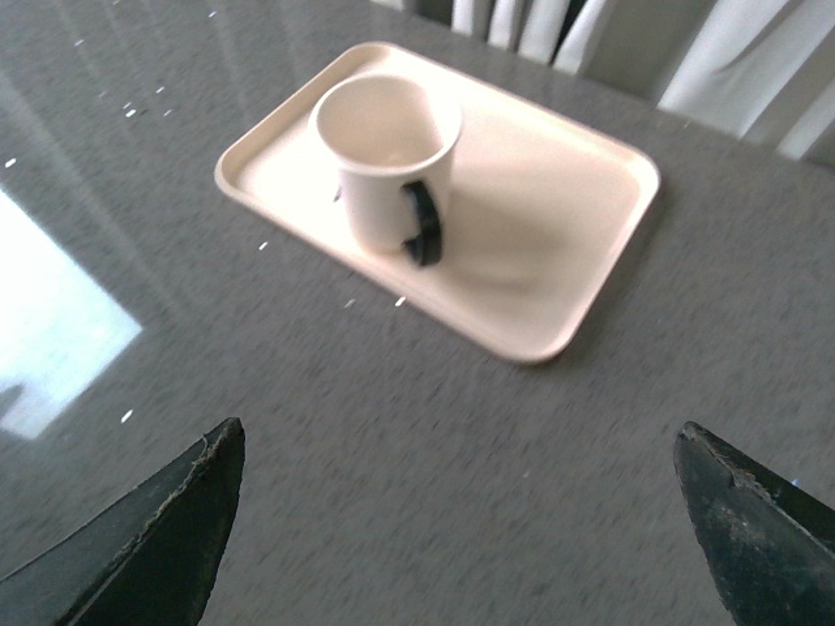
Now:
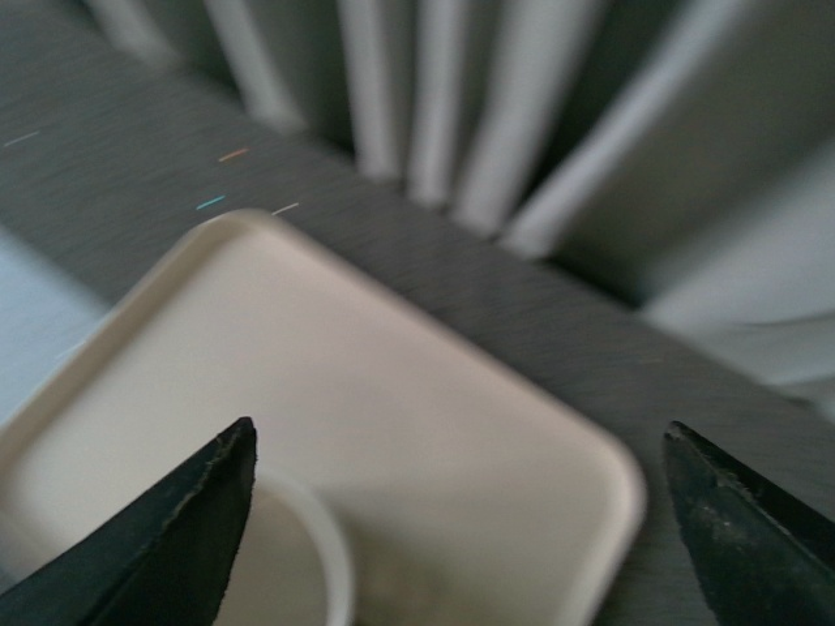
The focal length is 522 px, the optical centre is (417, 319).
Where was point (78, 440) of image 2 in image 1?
[283, 157]
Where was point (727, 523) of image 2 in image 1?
on the gripper
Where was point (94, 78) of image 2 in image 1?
out of view
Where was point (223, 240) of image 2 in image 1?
[364, 61]
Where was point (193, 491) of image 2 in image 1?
on the gripper
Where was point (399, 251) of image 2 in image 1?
[483, 69]
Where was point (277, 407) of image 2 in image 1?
hidden
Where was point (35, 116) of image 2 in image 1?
out of view
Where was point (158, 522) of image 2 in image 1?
on the gripper
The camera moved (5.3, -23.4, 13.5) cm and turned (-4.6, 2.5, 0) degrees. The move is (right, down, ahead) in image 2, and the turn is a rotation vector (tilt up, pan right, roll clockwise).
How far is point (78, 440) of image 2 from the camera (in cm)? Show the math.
In image 1: (283, 157)
Lens distortion: small
Corrected for the turn = (283, 157) rotated by (4.6, -2.5, 0) degrees = (254, 107)
Parallax in y = 107 − 440 = -333 px
Pixels from centre = 107 − 319 = -212 px
Depth = (focal length × move down − pixels from centre × move ahead) ÷ parallax = (522 × (-23.4) − (-212) × 13.5) ÷ (-333) = (-12214.8 − (-2862)) ÷ (-333) = -9352.8 ÷ (-333) = 28.1 cm
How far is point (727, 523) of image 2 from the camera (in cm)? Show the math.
In image 1: it moves with the camera, so can't triangulate
Depth by eye ≈ 8.1 cm
